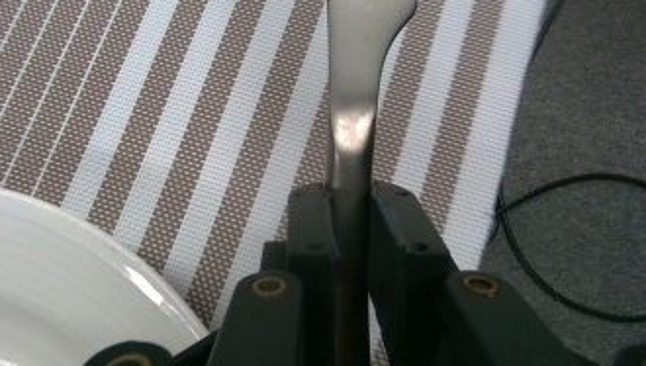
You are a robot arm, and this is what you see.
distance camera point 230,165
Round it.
6 in

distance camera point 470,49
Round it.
7 in

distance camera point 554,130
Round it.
36 in

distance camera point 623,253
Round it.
34 in

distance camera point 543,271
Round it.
33 in

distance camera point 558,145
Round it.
36 in

